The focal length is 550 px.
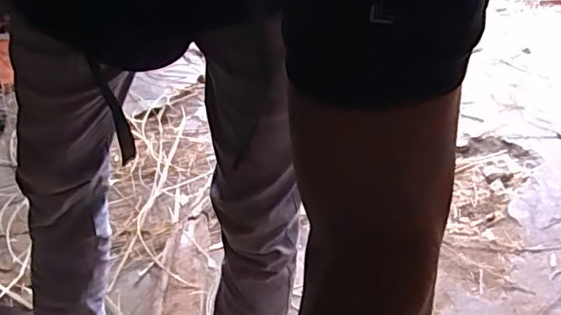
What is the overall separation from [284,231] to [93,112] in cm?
28.6

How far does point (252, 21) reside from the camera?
0.491m

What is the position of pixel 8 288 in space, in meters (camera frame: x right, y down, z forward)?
(-0.525, 0.250, 1.087)

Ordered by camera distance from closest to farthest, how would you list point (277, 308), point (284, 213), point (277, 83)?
1. point (277, 83)
2. point (284, 213)
3. point (277, 308)

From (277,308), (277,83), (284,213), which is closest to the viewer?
(277,83)

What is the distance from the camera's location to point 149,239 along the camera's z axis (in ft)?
3.996

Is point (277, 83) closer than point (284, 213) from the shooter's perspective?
Yes

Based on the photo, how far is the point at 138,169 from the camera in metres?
1.365

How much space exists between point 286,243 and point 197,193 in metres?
0.703

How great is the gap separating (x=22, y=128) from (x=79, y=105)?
0.257ft

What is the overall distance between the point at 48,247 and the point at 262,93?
0.475 metres

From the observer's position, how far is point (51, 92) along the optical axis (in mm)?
675

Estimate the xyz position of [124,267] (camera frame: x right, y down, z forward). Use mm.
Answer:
(-319, 225, 1151)

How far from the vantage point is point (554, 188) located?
1.375 metres

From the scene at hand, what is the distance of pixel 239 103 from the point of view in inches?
22.71

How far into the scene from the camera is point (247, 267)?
66.9 centimetres

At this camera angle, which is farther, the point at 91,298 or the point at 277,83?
the point at 91,298

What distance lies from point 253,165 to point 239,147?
25 mm

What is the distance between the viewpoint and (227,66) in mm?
571

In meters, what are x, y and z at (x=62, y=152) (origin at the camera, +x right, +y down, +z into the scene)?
(-0.276, -0.008, 0.700)

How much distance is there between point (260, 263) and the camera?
0.662 meters

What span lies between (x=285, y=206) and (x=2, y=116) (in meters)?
1.210

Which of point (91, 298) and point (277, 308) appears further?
point (91, 298)
